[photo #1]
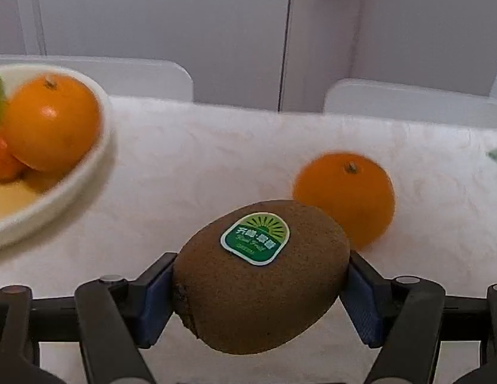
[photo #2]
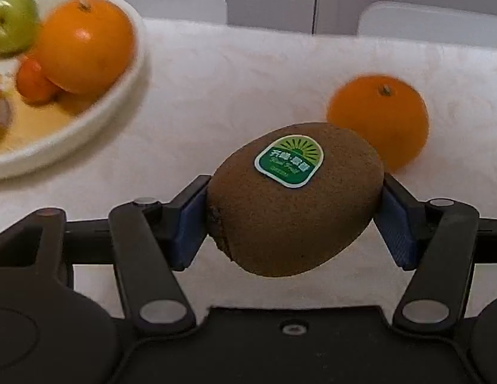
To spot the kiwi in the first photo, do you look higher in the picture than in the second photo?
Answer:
no
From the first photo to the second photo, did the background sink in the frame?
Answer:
no
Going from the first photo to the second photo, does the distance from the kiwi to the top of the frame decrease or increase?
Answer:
decrease
